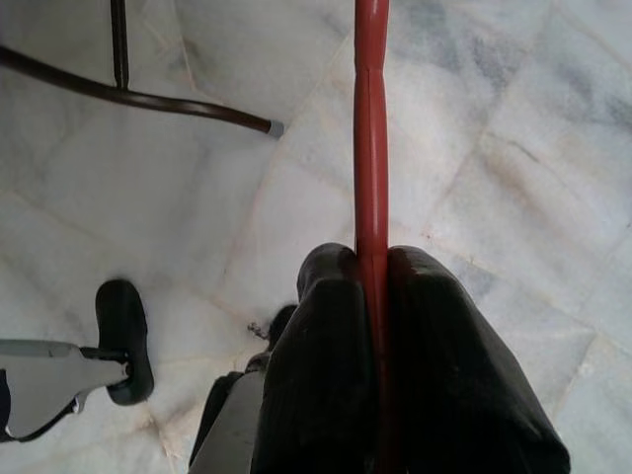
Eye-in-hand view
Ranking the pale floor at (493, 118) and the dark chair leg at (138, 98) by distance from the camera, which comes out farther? the pale floor
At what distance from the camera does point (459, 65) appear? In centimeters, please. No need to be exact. 63 cm
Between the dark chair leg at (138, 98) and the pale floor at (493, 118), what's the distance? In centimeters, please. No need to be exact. 52 cm
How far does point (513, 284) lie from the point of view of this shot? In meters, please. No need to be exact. 0.64 m
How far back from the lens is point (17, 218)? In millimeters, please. 612 mm
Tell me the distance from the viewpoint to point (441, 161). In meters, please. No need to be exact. 0.63 m
